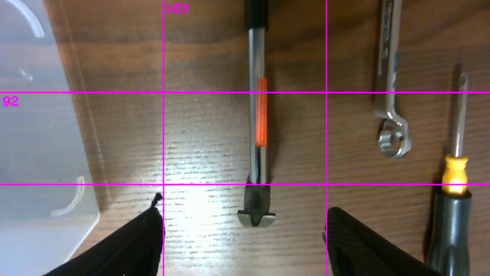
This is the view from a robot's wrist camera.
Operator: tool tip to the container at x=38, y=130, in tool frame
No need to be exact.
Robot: My fingers reach the container at x=38, y=130 once I move 14cm left, 1cm up and 8cm forward.
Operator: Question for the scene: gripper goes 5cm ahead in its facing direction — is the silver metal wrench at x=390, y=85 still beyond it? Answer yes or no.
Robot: yes
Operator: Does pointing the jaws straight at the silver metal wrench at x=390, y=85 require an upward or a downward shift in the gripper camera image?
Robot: To be aimed dead at the silver metal wrench at x=390, y=85, I should move in my camera view up.
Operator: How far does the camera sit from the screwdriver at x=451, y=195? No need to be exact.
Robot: The screwdriver at x=451, y=195 lies at roughly 16cm from the camera.
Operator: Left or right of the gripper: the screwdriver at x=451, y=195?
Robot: Compared with the jaws, the screwdriver at x=451, y=195 is off to the right.
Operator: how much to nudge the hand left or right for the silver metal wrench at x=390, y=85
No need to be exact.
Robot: The left/right gap between the gripper fingers and the silver metal wrench at x=390, y=85 measures 8cm right.
